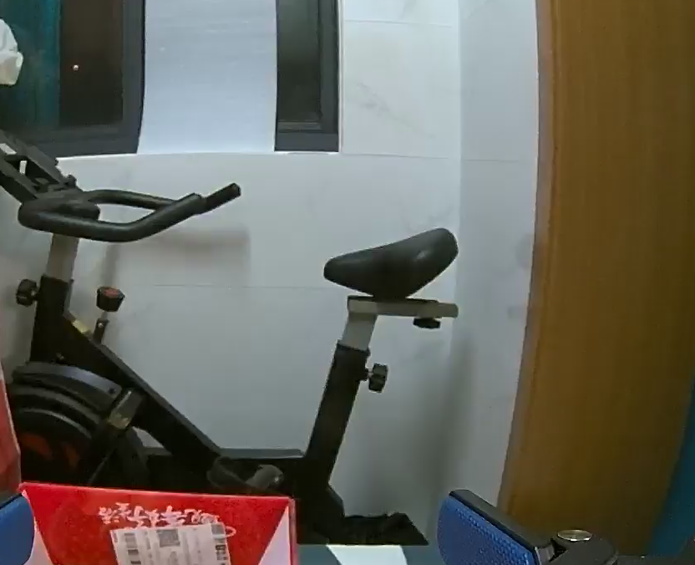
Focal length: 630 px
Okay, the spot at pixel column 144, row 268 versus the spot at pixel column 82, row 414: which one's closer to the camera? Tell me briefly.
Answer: It's the spot at pixel column 82, row 414.
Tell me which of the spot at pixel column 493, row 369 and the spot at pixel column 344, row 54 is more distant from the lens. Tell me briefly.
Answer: I'd go with the spot at pixel column 344, row 54.
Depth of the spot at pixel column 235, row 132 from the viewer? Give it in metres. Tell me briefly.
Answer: I'd estimate 1.46 metres.
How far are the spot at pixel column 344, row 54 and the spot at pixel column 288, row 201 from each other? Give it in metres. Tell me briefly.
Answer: About 0.35 metres.
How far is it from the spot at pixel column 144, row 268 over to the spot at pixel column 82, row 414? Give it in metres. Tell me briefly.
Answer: About 0.39 metres apart.
